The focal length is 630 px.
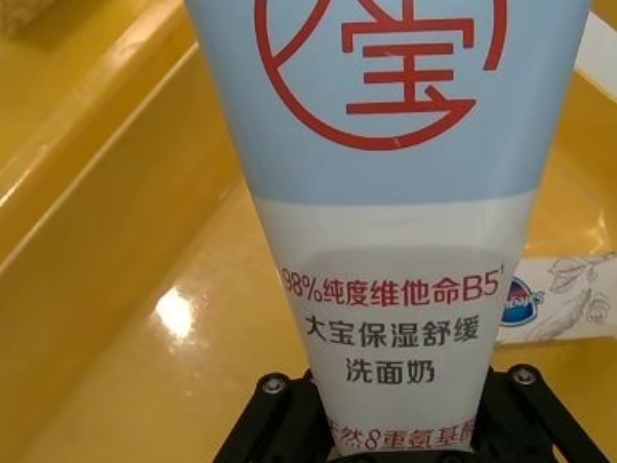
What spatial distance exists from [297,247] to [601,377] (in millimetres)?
197

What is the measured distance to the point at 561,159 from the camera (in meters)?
0.303

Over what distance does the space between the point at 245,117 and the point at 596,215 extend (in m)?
0.252

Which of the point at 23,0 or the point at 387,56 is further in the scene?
the point at 23,0

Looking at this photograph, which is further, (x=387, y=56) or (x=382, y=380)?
(x=382, y=380)

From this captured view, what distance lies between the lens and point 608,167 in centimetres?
28.7

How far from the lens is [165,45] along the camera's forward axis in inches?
9.57

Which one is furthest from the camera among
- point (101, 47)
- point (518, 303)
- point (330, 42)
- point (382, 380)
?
point (101, 47)

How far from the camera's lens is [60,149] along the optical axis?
0.226m

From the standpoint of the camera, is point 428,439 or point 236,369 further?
point 236,369

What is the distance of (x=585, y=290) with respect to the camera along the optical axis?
0.857 feet

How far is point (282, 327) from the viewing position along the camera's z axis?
278 millimetres

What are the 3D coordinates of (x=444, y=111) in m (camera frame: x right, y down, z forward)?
(0.020, -0.018, 0.092)

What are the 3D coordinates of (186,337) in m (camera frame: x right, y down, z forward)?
(-0.051, 0.045, 0.273)

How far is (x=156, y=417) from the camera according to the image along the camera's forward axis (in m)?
0.267

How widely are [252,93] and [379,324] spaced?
0.154 feet

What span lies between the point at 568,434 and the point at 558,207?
0.191 metres

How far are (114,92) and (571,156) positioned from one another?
0.209 meters

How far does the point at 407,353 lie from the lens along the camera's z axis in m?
0.117

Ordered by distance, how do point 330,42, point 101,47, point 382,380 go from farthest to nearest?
point 101,47 → point 382,380 → point 330,42

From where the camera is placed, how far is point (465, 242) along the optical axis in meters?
0.105

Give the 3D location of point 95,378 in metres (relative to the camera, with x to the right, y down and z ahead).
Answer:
(-0.088, 0.061, 0.267)
